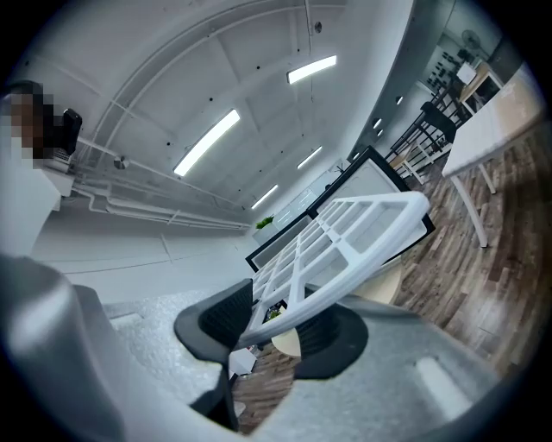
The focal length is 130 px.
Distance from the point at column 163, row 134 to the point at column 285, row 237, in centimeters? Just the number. 259.0
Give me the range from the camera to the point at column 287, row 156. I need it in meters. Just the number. 4.663
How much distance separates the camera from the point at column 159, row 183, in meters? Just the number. 2.104
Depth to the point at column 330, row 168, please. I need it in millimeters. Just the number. 4931
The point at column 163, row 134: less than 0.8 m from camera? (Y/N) N
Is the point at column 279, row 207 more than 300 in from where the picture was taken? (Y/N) N
